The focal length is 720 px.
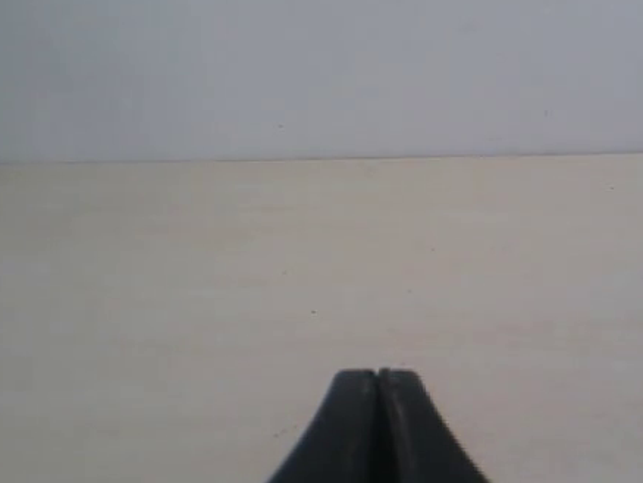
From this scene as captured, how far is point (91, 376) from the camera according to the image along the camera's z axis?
1.424 ft

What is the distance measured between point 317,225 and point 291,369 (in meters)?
0.176

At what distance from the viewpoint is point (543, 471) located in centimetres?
35.7

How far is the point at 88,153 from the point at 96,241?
6.18 inches

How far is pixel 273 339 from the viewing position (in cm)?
45.6

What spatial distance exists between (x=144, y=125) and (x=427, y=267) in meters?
0.313

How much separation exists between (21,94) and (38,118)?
0.080 ft

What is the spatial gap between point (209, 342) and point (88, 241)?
0.550 feet

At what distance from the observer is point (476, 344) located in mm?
446

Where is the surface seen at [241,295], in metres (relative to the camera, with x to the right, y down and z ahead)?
(-0.054, 0.037, 0.500)

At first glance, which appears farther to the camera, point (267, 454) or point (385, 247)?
point (385, 247)

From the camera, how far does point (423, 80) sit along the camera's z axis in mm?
660

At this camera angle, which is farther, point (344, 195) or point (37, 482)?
point (344, 195)

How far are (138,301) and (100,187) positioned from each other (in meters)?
0.193

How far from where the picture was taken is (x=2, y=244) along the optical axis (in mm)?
571

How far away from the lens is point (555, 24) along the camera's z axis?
24.96 inches

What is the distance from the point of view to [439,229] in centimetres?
57.2

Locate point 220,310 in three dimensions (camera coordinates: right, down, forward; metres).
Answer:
(-0.066, 0.046, 0.486)

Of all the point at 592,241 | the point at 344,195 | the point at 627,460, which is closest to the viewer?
the point at 627,460

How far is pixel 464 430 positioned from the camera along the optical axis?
0.383 m

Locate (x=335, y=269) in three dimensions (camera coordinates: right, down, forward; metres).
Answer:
(0.010, 0.020, 0.526)

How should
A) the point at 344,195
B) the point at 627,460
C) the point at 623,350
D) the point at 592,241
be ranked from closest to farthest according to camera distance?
1. the point at 627,460
2. the point at 623,350
3. the point at 592,241
4. the point at 344,195

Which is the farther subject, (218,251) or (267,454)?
(218,251)
